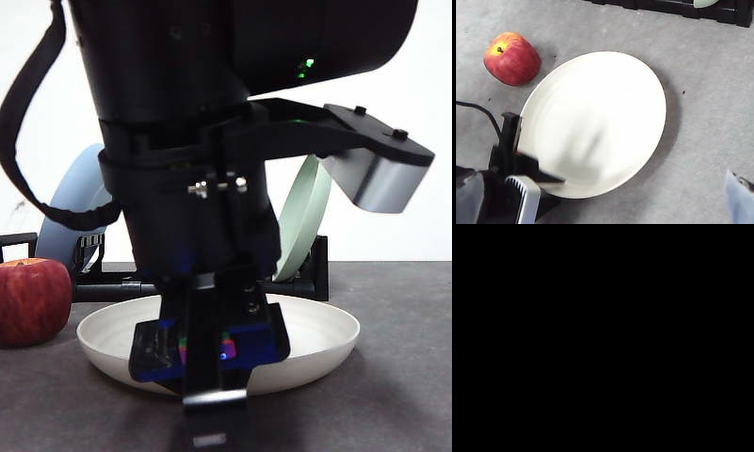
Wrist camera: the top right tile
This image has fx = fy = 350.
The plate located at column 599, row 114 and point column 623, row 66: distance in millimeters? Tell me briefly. Roughly 71 millimetres.
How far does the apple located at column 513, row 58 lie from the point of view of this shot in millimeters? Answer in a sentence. I'd say 490 millimetres.
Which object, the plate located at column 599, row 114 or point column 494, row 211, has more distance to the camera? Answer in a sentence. I think the plate located at column 599, row 114.
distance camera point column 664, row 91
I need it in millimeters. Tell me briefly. Estimated at 442 millimetres.
